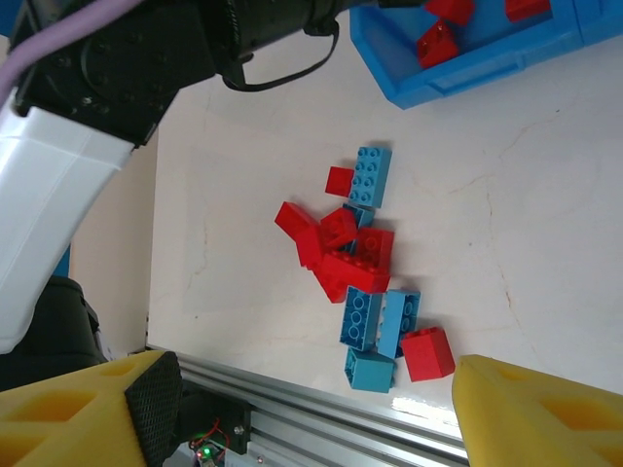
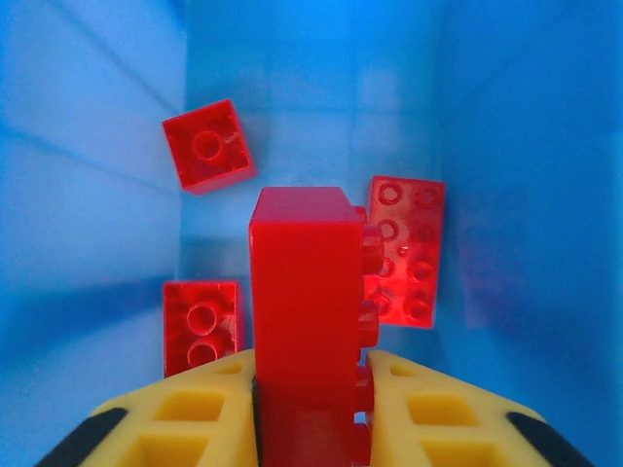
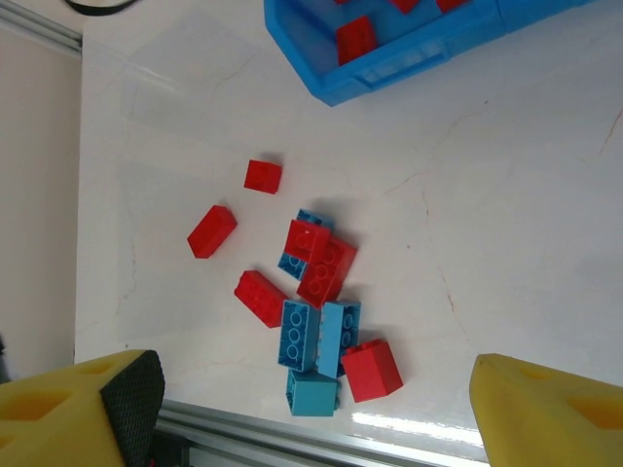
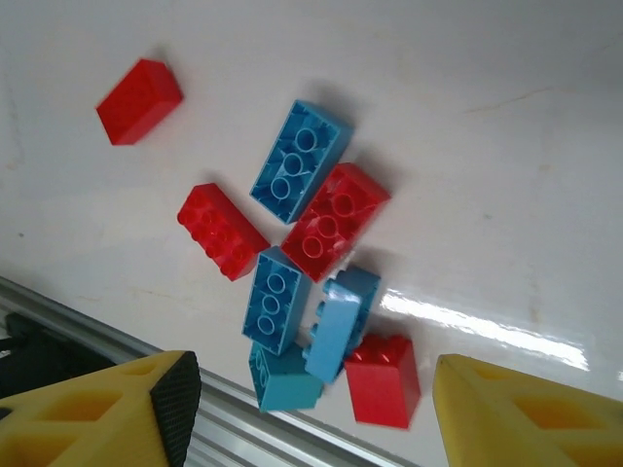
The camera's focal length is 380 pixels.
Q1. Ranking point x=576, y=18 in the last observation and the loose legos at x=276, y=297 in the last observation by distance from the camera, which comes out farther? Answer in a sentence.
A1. Between point x=576, y=18 in the last observation and the loose legos at x=276, y=297 in the last observation, the one lying at greater depth is the loose legos at x=276, y=297 in the last observation.

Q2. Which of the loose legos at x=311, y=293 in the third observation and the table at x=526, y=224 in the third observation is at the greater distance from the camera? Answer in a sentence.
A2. Ranking the loose legos at x=311, y=293 in the third observation and the table at x=526, y=224 in the third observation by depth, the farther comes out as the loose legos.

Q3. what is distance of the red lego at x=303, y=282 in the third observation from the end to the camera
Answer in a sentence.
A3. In camera coordinates, the red lego at x=303, y=282 in the third observation from the end has a depth of 7.0 centimeters.

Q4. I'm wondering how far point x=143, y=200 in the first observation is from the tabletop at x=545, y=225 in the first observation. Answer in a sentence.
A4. The straight-line distance between the tabletop at x=545, y=225 in the first observation and point x=143, y=200 in the first observation is 80.0 centimeters.

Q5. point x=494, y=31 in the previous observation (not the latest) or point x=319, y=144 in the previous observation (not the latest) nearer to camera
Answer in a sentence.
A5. Of the two, point x=494, y=31 in the previous observation (not the latest) and point x=319, y=144 in the previous observation (not the latest), the one nearest the camera is point x=494, y=31 in the previous observation (not the latest).

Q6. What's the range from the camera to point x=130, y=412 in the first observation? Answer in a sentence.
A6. The range from the camera to point x=130, y=412 in the first observation is 7.2 centimeters.

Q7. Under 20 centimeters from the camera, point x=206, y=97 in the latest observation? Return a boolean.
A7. False

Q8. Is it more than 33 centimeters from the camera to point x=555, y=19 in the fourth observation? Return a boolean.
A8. False

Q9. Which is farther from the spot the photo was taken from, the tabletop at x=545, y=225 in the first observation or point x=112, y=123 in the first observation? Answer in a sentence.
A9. Comparing point x=112, y=123 in the first observation and the tabletop at x=545, y=225 in the first observation, the more distant object is the tabletop at x=545, y=225 in the first observation.

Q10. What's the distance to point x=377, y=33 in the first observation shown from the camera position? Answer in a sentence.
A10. The camera sees point x=377, y=33 in the first observation shown at a depth of 33.8 centimeters.

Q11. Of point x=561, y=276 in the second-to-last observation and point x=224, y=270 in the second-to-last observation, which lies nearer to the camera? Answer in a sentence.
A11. Looking at point x=561, y=276 in the second-to-last observation and point x=224, y=270 in the second-to-last observation, what sits nearer the lens is point x=561, y=276 in the second-to-last observation.

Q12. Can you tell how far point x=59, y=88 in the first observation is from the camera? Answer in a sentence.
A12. The camera is separated from point x=59, y=88 in the first observation by 16.1 centimeters.

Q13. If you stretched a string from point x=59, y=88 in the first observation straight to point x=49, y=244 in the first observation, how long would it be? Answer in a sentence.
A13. A straight line from point x=59, y=88 in the first observation to point x=49, y=244 in the first observation would be 9.6 centimeters long.

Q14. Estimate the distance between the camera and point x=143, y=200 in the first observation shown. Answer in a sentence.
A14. The depth of point x=143, y=200 in the first observation shown is 86.7 centimeters.

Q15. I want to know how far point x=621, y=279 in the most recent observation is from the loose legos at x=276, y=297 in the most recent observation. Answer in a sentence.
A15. As the crow flies, point x=621, y=279 in the most recent observation to the loose legos at x=276, y=297 in the most recent observation is 17.8 centimeters.

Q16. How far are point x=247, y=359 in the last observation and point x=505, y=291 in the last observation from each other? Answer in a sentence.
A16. Point x=505, y=291 in the last observation lies at a distance from point x=247, y=359 in the last observation of about 19.2 centimeters.

